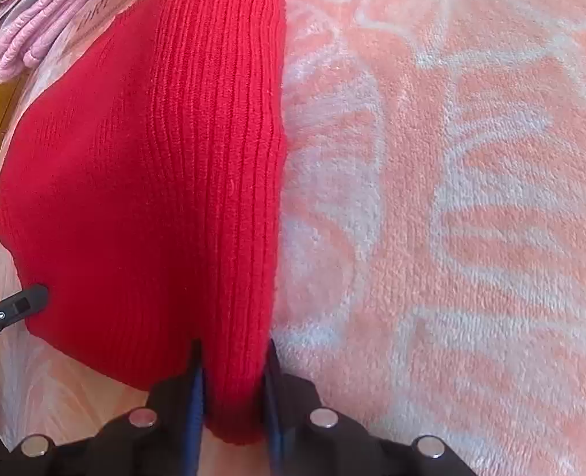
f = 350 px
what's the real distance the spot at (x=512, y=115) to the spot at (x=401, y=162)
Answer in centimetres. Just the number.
3.4

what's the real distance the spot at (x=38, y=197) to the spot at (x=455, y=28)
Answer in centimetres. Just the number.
20.0

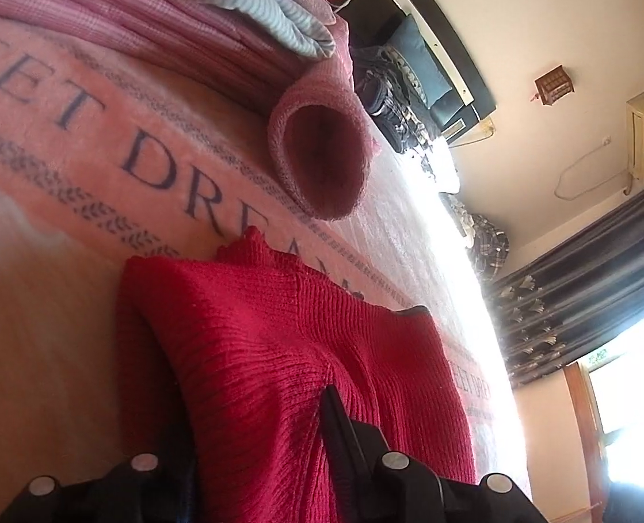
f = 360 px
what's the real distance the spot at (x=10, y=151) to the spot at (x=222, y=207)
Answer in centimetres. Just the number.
12.7

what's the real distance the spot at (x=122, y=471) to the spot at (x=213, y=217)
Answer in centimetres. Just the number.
15.3

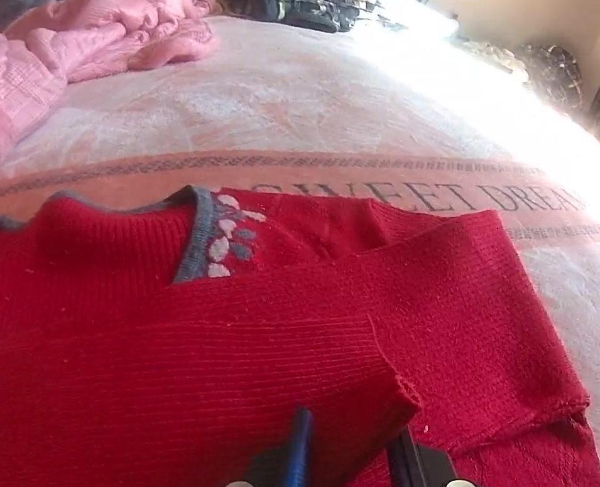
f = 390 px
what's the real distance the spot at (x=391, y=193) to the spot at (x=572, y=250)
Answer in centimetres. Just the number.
17.5

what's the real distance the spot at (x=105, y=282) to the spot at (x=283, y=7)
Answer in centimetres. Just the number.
100.8

